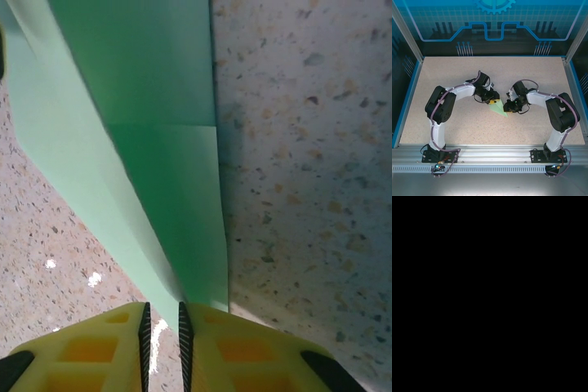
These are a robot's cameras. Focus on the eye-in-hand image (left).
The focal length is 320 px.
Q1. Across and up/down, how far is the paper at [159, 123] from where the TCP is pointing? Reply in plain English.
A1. To line the gripper up with the paper at [159, 123], it should move 0.002 meters to the left and 0.053 meters up.

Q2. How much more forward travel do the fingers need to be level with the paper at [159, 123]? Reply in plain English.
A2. Along the gripper's pointing direction, the paper at [159, 123] lies ahead of the fingertips by 0.017 meters.

